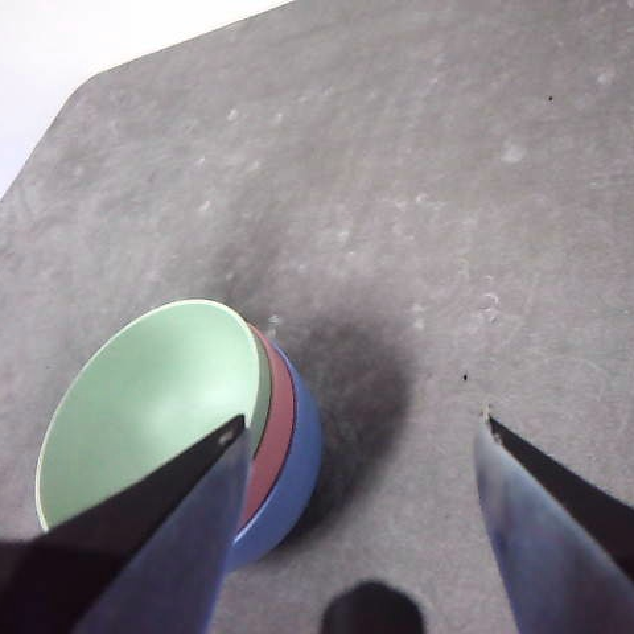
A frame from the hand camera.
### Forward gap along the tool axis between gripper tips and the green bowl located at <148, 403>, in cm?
Around 23.0 cm.

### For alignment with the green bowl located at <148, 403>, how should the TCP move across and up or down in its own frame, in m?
Left by 0.137 m, down by 0.118 m.

